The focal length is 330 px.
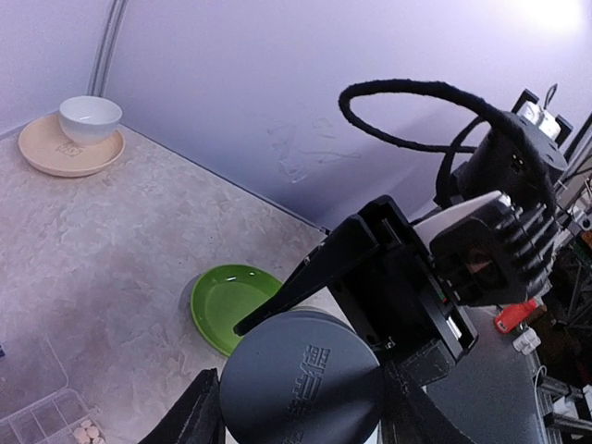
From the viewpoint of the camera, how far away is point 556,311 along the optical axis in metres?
2.65

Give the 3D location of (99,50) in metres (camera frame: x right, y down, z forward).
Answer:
(-0.456, -0.398, 0.586)

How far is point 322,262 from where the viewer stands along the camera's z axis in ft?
0.51

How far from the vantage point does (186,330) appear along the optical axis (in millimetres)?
355

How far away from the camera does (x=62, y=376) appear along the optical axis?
0.24m

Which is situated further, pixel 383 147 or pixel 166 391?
pixel 383 147

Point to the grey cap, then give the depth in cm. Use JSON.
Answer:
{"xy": [301, 379], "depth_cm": 8.6}

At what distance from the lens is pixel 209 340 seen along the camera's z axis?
343 mm

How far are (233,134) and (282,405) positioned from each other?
64.9cm

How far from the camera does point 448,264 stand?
12.2 centimetres

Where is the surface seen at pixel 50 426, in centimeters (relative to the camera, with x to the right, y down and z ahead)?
(-22.5, 18.6, 19.6)

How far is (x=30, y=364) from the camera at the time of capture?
22.6cm

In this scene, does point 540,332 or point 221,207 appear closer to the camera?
point 221,207

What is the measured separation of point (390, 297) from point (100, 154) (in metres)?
0.55

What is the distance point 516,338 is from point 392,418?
835 mm

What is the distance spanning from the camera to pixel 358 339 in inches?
3.56

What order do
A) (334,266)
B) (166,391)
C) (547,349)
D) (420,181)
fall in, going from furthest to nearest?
1. (547,349)
2. (420,181)
3. (166,391)
4. (334,266)

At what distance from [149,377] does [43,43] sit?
0.61 metres
